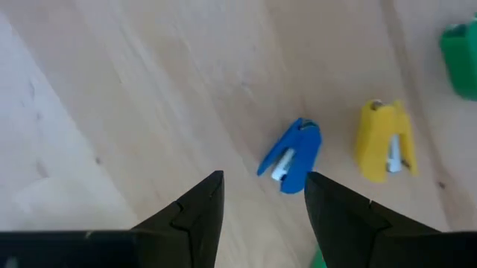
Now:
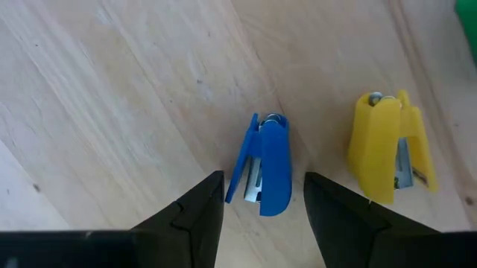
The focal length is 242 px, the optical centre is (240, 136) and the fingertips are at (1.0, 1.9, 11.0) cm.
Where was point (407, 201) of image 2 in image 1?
[395, 181]
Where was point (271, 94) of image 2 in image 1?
[298, 97]
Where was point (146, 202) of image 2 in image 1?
[189, 175]
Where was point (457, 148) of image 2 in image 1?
[435, 144]
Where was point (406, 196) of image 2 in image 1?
[395, 177]
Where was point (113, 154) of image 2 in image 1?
[166, 136]
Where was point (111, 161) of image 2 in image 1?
[165, 142]
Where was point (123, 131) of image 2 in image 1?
[177, 118]
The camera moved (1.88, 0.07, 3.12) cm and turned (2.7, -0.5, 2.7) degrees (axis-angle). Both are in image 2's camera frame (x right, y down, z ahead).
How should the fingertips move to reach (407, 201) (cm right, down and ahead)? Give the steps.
In image 1: (395, 181)
Lens distortion: small
Corrected for the turn = (395, 181) rotated by (-2.7, 0.5, -2.7) degrees = (402, 186)
Parallax in y = 186 − 201 = -15 px
Pixels from centre = 186 − 136 = 50 px
Depth = (focal length × move down − pixels from centre × move ahead) ÷ parallax = (242 × 0.07 − 50 × 3.12) ÷ (-15) = (16.94 − 156) ÷ (-15) = -139.06 ÷ (-15) = 9.3 cm
Right of the camera = (x − centre x) × depth ÷ focal length = (407 − 240) × 9.3 ÷ 242 = 6.4 cm
Down from the camera = (y − centre y) × depth ÷ focal length = (201 − 136) × 9.3 ÷ 242 = 2.5 cm
Offset = (right, down, depth) − fingertips = (6.4, 2.5, 9.3) − (1.0, 1.9, 11.0) = (5.4, 0.6, -1.7) cm
Would the fingertips close on that exact spot? no
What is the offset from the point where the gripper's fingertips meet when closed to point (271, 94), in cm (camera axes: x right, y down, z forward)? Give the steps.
In image 1: (298, 97)
Lens distortion: small
Corrected for the turn = (298, 97) rotated by (-2.7, 0.5, -2.7) degrees = (298, 106)
Parallax in x = 298 − 271 = 27 px
Pixels from centre = 298 − 240 = 58 px
Depth = (focal length × move right − pixels from centre × move ahead) ÷ parallax = (242 × 1.88 − 58 × 3.12) ÷ 27 = (454.96 − 180.96) ÷ 27 = 274 ÷ 27 = 10.1 cm
Right of the camera = (x − centre x) × depth ÷ focal length = (271 − 240) × 10.1 ÷ 242 = 1.3 cm
Down from the camera = (y − centre y) × depth ÷ focal length = (94 − 136) × 10.1 ÷ 242 = -1.8 cm
Offset = (right, down, depth) − fingertips = (1.3, -1.8, 10.1) − (1.0, 1.9, 11.0) = (0.3, -3.7, -0.9) cm
Would the fingertips close on that exact spot? no
